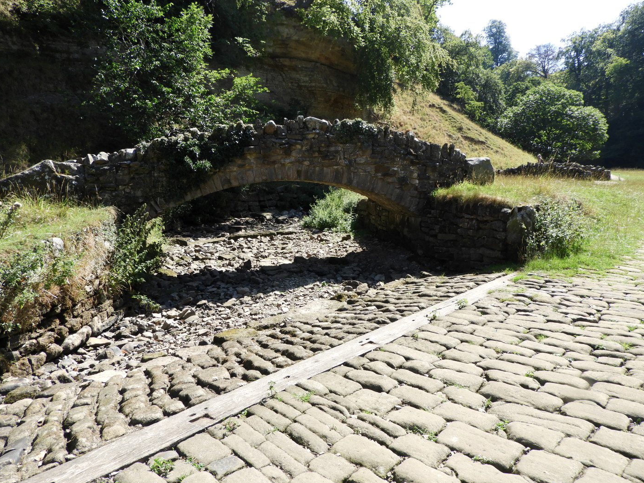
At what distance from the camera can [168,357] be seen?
16.1 ft

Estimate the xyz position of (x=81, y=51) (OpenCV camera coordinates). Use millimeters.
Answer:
(-9198, -7262, 14675)

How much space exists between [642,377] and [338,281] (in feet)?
20.1

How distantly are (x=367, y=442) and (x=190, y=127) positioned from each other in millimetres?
10625

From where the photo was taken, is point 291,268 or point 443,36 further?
point 443,36

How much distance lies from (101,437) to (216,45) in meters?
17.2

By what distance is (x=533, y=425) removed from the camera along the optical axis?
8.90 feet

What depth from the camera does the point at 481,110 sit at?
3151 cm

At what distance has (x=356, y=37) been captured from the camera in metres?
19.1

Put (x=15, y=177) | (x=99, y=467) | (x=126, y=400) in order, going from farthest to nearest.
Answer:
(x=15, y=177) > (x=126, y=400) > (x=99, y=467)

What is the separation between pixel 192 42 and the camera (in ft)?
38.8

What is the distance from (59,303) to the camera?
5.01m

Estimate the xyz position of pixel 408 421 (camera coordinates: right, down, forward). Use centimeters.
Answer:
(64, 134, 284)

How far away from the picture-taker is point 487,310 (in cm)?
507

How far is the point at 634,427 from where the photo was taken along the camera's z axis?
2.65m

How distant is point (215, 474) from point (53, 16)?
702 inches

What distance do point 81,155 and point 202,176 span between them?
24.0 feet

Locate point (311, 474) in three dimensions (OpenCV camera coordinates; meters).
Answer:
(-0.06, 1.46, 2.39)

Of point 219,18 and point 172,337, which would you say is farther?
point 219,18

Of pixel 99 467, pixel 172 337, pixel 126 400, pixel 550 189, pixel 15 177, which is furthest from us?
pixel 550 189

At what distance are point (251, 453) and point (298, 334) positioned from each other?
2.38 metres

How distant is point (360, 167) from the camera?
31.6ft

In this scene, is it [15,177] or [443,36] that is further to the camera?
[443,36]
